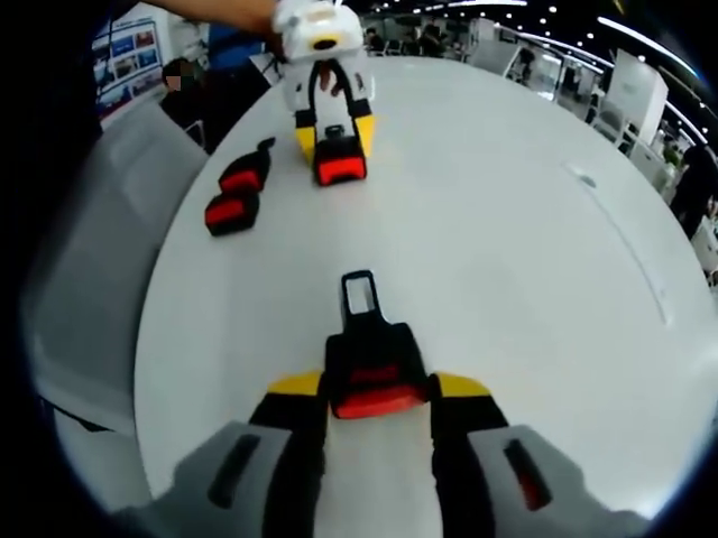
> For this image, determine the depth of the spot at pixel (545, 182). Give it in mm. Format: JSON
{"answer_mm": 225}
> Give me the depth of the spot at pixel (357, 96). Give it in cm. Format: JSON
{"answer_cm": 20}
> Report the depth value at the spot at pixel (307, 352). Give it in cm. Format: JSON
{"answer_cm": 14}
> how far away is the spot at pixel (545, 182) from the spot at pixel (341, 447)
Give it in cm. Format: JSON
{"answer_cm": 34}
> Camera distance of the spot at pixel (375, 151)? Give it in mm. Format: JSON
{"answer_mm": 259}
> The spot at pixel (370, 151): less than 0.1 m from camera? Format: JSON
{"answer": false}
